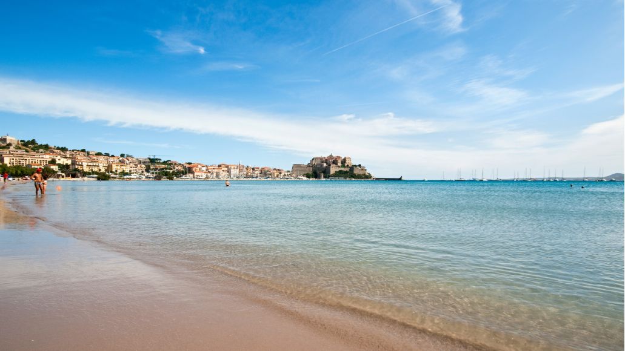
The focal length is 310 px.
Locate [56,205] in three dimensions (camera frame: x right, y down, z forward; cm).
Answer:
(-1756, 206, 2116)

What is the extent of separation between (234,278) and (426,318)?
360 centimetres

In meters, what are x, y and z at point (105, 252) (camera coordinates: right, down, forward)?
(-5.34, 1.97, 7.95)

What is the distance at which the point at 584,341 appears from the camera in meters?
4.01

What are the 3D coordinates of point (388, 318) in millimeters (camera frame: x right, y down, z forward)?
(1094, 2045, 4426)

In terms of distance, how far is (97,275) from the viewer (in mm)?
5824

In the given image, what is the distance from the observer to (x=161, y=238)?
10.4 metres

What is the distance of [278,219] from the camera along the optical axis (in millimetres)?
16234

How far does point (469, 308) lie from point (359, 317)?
1922mm

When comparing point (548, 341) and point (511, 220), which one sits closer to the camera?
point (548, 341)

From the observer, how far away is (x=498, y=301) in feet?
17.4

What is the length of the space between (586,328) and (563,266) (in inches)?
162

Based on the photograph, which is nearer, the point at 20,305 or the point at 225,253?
the point at 20,305

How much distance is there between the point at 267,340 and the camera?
3.54m

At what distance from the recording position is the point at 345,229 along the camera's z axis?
43.1ft

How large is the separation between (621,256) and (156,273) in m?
12.2

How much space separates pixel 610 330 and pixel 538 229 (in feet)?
37.4

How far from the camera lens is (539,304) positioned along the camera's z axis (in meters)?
5.23

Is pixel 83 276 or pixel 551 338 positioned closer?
pixel 551 338

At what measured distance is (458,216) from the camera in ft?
60.5

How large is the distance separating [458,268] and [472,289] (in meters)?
1.42

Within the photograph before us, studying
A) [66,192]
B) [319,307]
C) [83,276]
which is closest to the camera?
[319,307]

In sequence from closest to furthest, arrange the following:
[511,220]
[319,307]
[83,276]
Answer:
[319,307] → [83,276] → [511,220]
